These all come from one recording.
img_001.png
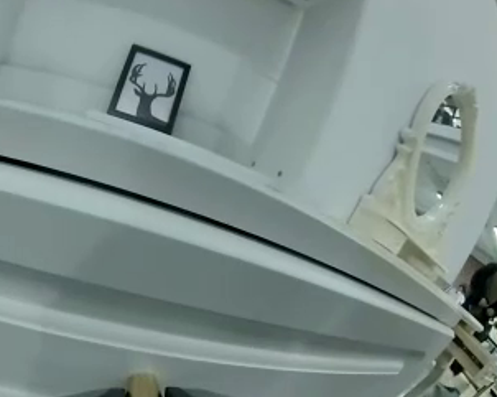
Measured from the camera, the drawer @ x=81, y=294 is 7.7cm away.
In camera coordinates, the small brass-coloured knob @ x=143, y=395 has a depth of 7.5cm.
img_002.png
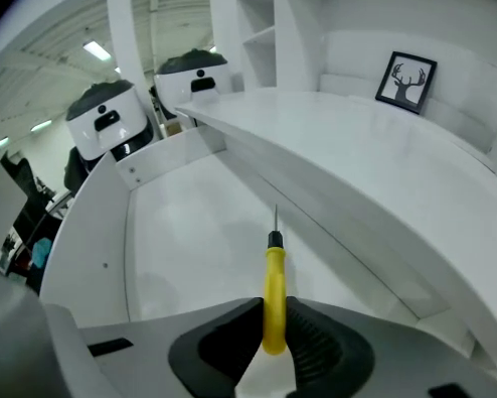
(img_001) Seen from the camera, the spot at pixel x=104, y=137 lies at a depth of 6.9cm.
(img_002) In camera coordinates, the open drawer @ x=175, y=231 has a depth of 24.1cm.
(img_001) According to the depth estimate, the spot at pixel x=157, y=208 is 9.1cm from the camera.
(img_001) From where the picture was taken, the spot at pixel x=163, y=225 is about 8.8cm away.
